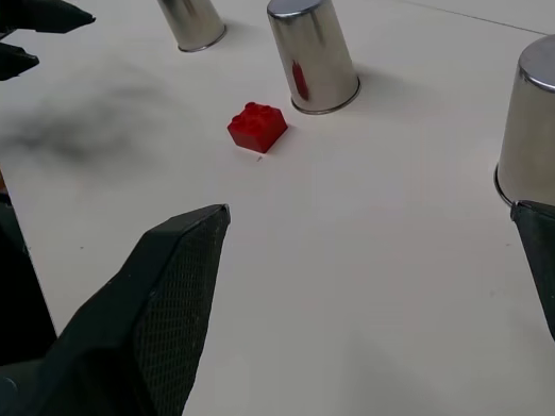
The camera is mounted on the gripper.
From the look of it, the block at (255,130) is 12 inches from the camera.
